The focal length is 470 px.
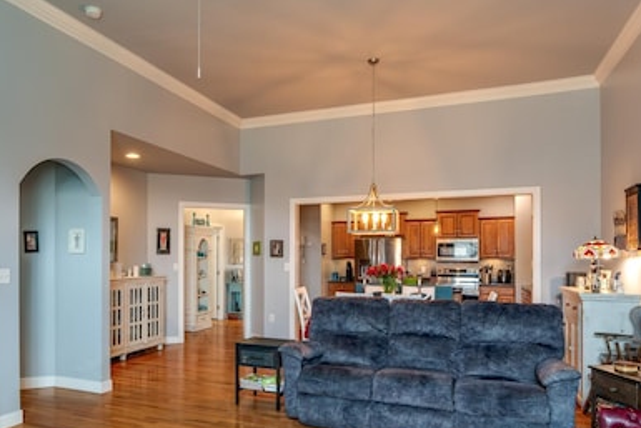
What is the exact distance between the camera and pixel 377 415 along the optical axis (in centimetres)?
353

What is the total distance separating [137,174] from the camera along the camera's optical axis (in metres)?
6.77

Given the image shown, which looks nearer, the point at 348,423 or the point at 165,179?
the point at 348,423

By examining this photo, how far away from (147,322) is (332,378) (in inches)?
143

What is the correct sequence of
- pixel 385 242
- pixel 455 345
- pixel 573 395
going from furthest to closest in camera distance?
pixel 385 242 > pixel 455 345 > pixel 573 395

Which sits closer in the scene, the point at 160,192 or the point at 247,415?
the point at 247,415

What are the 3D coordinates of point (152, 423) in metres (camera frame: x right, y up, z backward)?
(-1.37, -1.70, -3.59)

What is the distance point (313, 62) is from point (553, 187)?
128 inches

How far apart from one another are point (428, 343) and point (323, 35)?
114 inches

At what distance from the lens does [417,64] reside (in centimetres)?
533

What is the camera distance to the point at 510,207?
9574mm

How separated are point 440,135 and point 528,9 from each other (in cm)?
232

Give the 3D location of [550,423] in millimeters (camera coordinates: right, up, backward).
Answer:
(1506, -1409, -3270)

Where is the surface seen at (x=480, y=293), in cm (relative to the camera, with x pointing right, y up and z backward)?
(297, -155, -934)

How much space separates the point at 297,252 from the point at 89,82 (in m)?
3.74

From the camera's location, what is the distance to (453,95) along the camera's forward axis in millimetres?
6385

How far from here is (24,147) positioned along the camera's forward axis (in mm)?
3625

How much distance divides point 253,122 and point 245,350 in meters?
4.05

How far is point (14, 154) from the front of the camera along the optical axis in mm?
3538

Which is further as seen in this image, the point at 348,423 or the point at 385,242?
the point at 385,242

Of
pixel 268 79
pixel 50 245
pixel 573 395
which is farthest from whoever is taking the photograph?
pixel 268 79

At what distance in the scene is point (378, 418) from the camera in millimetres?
3525

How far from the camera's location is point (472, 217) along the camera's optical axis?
31.8 ft
